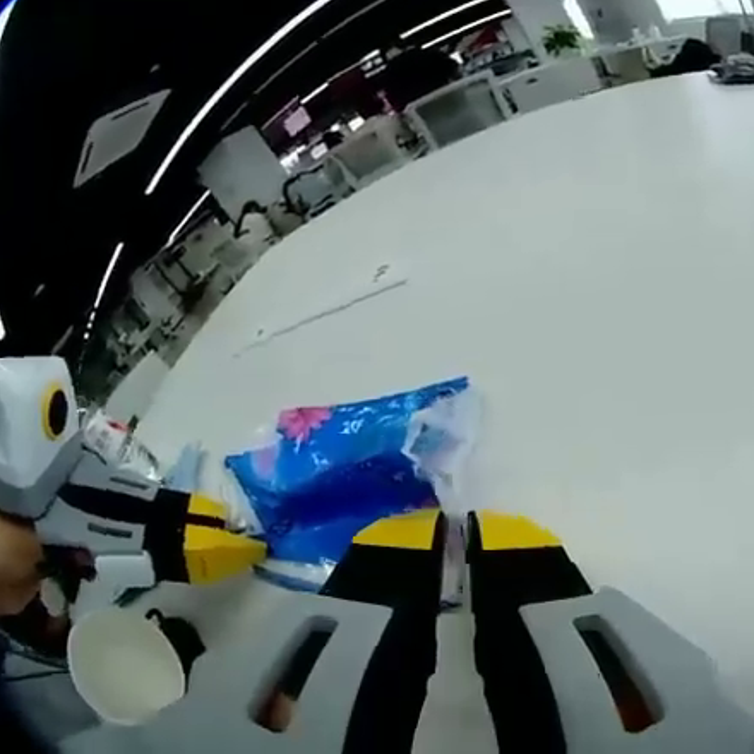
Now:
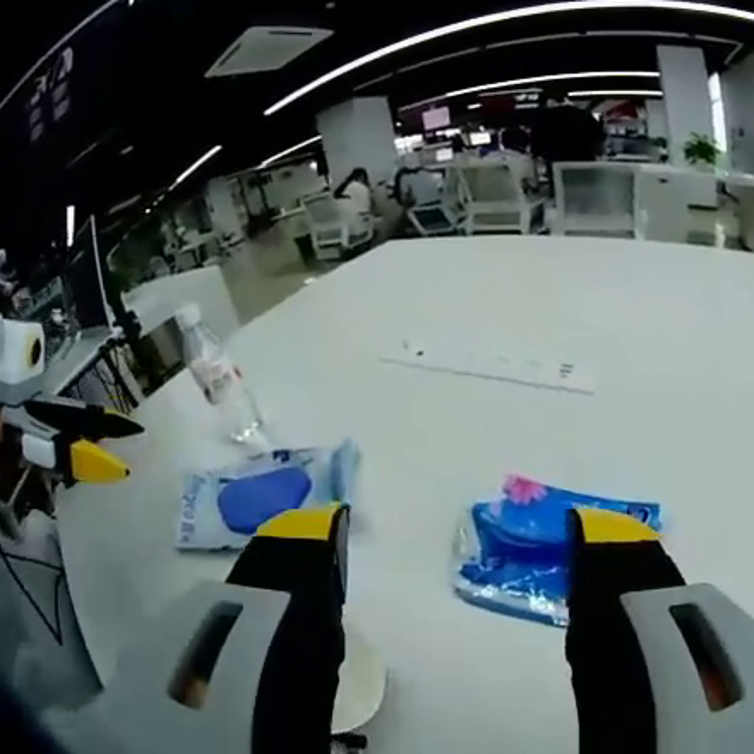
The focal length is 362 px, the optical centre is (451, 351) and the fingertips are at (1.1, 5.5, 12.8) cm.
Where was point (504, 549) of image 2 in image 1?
[288, 508]
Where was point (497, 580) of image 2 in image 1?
[286, 550]
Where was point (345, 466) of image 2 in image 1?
[186, 470]
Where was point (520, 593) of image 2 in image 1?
[312, 565]
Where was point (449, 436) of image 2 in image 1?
[269, 396]
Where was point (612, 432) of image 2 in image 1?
[420, 312]
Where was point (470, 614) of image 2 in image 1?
[273, 596]
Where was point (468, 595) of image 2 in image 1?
[266, 573]
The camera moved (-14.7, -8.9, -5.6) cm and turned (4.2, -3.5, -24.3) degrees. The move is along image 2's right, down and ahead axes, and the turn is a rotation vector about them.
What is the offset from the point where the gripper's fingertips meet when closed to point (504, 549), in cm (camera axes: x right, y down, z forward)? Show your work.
Same point in image 1: (288, 508)
Lens distortion: too large to triangulate
Depth ≈ 21.6 cm
Right of the camera ≈ 3.6 cm
Down from the camera ≈ 13.4 cm
From the fingertips = (right, down, depth) - fingertips = (3.6, 13.4, 21.6) - (1.1, 5.5, 12.8) = (2.5, 7.9, 8.8) cm
If I closed now, would that point be between the fingertips? no
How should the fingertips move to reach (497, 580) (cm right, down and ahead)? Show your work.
Same point in image 1: (286, 550)
Lens distortion: too large to triangulate
Depth ≈ 20.7 cm
Right of the camera ≈ 3.1 cm
Down from the camera ≈ 15.4 cm
From the fingertips = (right, down, depth) - fingertips = (3.1, 15.4, 20.7) - (1.1, 5.5, 12.8) = (2.0, 9.9, 7.9) cm
If I closed now, would that point be between the fingertips? no
